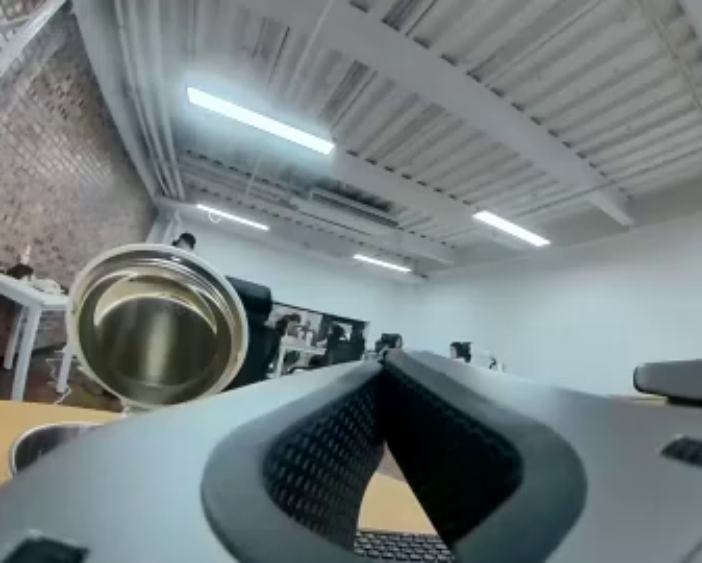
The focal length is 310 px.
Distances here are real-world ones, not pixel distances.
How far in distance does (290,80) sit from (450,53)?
132.1 cm

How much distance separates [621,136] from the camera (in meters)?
1.932

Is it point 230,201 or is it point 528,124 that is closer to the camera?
point 528,124

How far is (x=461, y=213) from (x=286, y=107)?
2.403 meters

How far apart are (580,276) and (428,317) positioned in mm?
2512

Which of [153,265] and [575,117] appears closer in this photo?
[153,265]

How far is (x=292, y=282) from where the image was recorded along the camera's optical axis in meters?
5.132

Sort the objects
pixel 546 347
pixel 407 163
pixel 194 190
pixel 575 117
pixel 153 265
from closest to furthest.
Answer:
pixel 153 265, pixel 575 117, pixel 407 163, pixel 546 347, pixel 194 190

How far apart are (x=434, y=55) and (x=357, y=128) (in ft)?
3.777

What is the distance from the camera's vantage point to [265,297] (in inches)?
68.64

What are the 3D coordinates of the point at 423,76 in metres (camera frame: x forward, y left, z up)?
(1.667, -0.451, 1.283)

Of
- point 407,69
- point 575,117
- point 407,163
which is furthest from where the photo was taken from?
point 407,163

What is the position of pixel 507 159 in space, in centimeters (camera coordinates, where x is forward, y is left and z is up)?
(267.2, -152.6, 114.4)

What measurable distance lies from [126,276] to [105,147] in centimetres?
331.8

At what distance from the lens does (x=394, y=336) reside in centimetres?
521.0

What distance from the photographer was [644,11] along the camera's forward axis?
89.7 cm

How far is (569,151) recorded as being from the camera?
7.395ft

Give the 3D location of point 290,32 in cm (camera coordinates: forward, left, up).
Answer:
(173.5, 46.6, 168.7)

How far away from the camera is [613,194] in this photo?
2.583 metres

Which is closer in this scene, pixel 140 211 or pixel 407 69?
pixel 407 69

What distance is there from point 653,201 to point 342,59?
11.701 ft

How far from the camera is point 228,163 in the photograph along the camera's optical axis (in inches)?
155.65

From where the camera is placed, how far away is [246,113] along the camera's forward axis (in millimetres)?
1902
